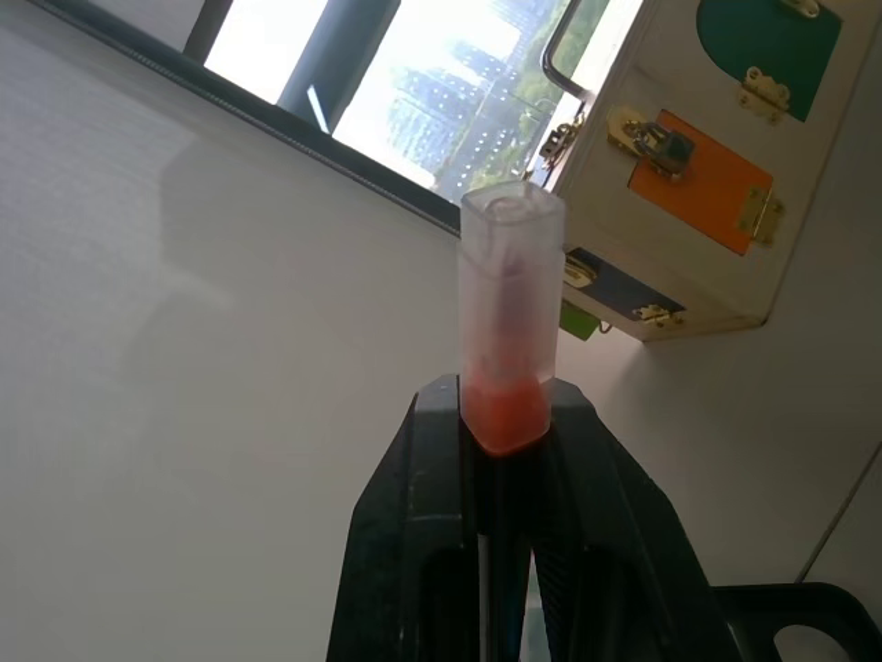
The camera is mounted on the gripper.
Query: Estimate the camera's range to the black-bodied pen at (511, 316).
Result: I'd estimate 64 millimetres.
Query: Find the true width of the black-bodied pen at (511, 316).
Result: About 12 millimetres, judging by the image.
